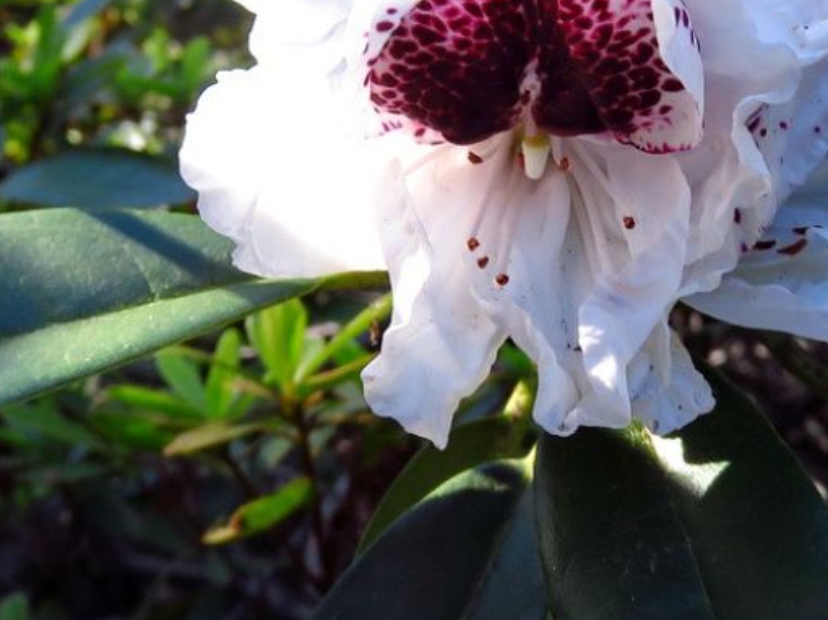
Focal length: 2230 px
Operator: The white flower petal located at (286, 169) — how wide is it in reality? I need it in centimetres.
Robot: Close to 4 cm.
Operator: How far apart are the white flower petal located at (286, 169) and the flower truss located at (569, 28) in real space, point to point? I need it in centimetres.
Robot: It's about 5 cm.
